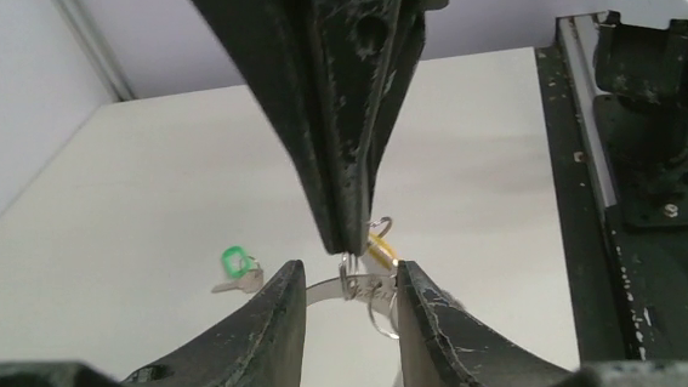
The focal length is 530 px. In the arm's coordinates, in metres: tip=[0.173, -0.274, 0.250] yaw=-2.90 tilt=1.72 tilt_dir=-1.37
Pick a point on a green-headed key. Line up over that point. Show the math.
Green-headed key: pixel (233, 263)
Going straight down, the gripper lands: below the picture
Error right in the picture ≈ -0.182 m
Error up in the picture ≈ 0.256 m
Picture right, in the arm's axes = (cos(yaw), sin(yaw)) = (cos(-2.90), sin(-2.90)) = (-0.971, -0.239)
Picture up, in the arm's axes = (-sin(yaw), cos(yaw)) = (0.239, -0.971)
Move = error right * picture right + error up * picture up = -0.182 * (-0.971, -0.239) + 0.256 * (0.239, -0.971) = (0.238, -0.205) m
New position = tip + move = (0.173, -0.274) + (0.238, -0.205) = (0.411, -0.479) m
Distance to move = sqrt(0.238^2 + (-0.205)^2) = 0.314 m
Lined up to begin with (within 0.02 m)? 0.314 >= 0.02, so no
